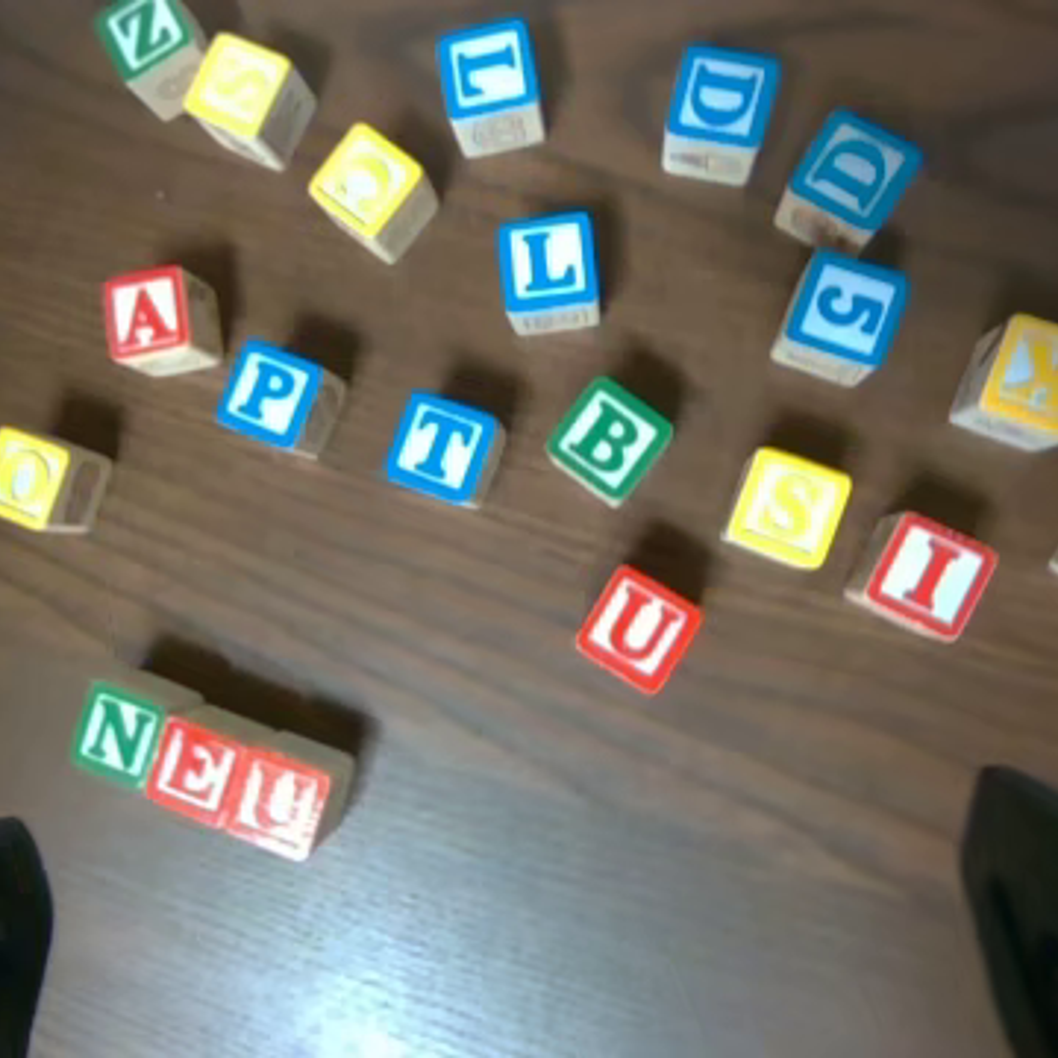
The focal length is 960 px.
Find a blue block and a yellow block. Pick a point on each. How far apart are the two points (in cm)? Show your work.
Blue block: pixel (856, 166), depth ≈ 29.2 cm
Yellow block: pixel (792, 498), depth ≈ 29.1 cm
Offset across the image ≈ 10.4 cm
Depth offset = 29.2 - 29.1 = 0.1 cm
Straight-line distance = √(offset across the image² + depth offset²) = √(10.4² + 0.1²) = 10.4 cm
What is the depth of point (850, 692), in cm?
31.3
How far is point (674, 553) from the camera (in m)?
0.325
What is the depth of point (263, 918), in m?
0.342
